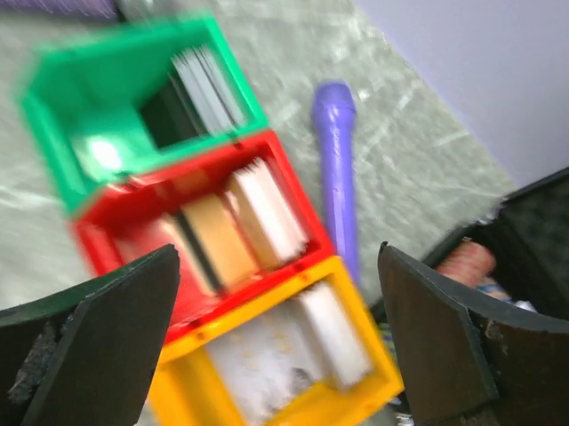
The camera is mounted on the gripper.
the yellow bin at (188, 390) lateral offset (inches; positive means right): -3.3
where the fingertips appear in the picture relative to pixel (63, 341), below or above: above
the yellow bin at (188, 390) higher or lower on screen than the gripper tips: lower
